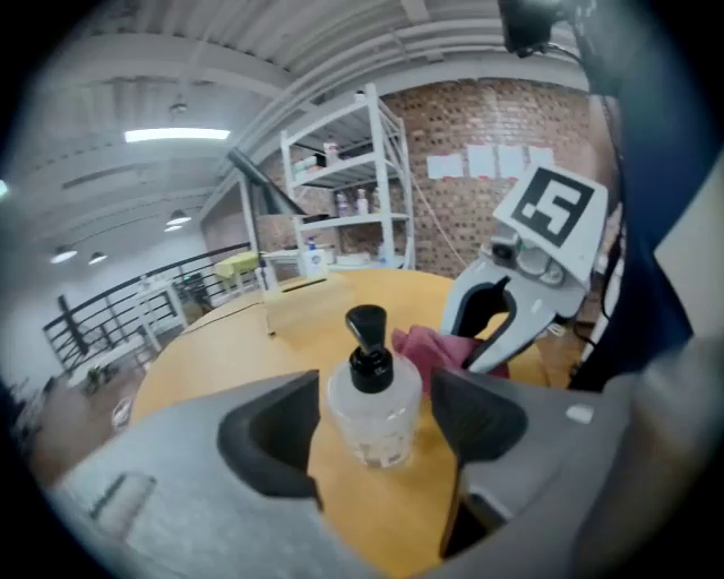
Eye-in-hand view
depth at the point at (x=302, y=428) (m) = 0.06
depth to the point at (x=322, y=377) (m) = 0.25
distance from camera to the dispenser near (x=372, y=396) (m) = 0.09
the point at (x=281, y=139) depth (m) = 1.91
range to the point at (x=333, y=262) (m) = 1.61
